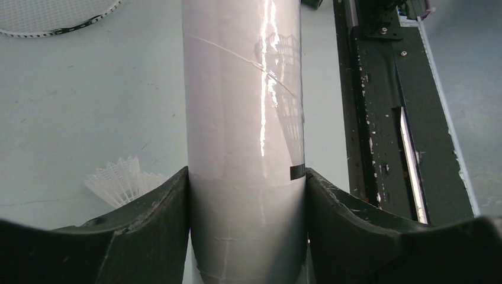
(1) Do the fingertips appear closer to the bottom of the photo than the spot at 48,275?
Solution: no
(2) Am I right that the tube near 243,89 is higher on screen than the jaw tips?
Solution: yes
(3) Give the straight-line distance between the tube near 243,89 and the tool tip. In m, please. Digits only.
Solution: 0.060
